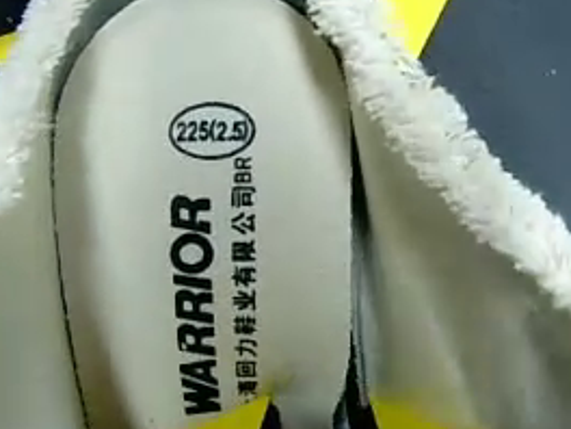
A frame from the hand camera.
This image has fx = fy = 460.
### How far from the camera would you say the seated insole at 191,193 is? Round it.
Roughly 0.09 meters from the viewpoint.

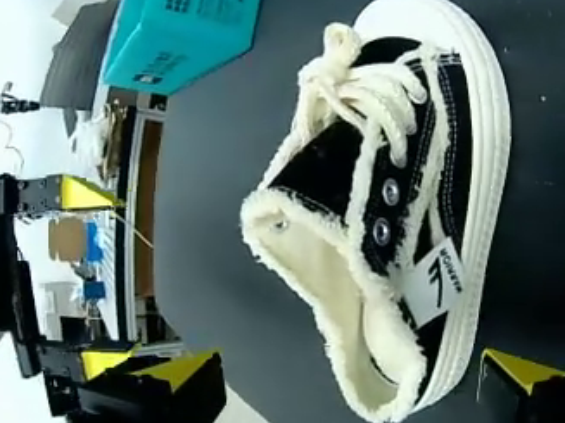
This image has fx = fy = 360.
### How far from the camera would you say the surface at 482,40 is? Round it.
Roughly 0.16 meters from the viewpoint.

